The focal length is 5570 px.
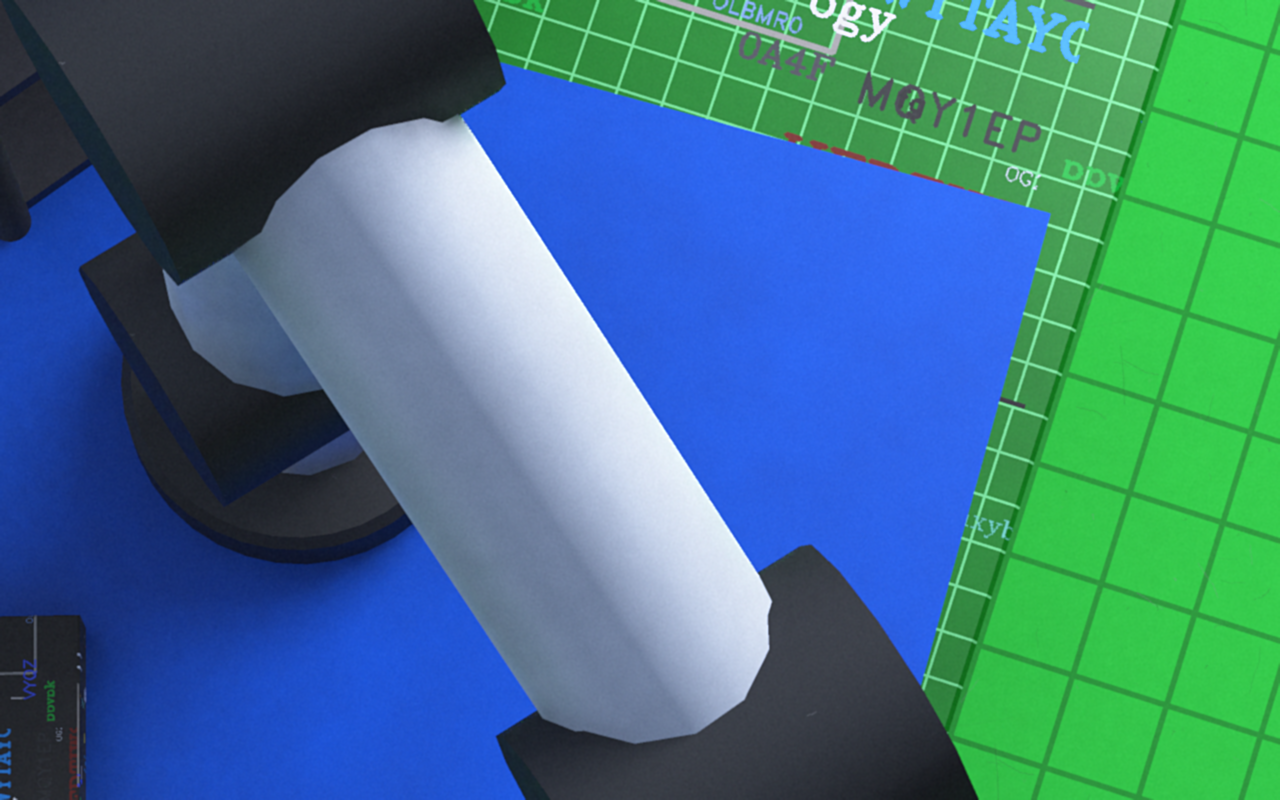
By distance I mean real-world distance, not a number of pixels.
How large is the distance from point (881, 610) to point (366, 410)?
0.529 m

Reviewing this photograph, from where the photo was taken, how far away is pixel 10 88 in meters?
2.012

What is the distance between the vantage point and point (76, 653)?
6.838 ft

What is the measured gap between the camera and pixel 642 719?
1.647 m

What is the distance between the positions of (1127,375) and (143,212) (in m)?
1.408

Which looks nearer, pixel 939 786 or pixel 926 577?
pixel 939 786

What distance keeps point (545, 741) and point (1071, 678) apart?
1.265 m

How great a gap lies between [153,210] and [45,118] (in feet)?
1.924

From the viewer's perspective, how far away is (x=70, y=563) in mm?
2121

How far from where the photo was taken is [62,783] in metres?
2.073

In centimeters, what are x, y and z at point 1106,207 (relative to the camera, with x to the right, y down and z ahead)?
(18.1, -7.5, 215.8)

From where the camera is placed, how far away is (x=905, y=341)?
84.42 inches

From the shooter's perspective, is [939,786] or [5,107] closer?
[939,786]

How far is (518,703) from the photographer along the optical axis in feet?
6.924

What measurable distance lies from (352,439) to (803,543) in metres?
0.184

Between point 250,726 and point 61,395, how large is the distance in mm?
148

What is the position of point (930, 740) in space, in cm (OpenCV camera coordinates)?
(8.6, 10.1, 165.4)

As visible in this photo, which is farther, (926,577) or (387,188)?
(926,577)

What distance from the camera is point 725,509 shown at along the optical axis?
83.80 inches

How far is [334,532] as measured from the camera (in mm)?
2089

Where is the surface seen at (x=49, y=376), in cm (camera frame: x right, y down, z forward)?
(-22.7, -0.9, 213.8)
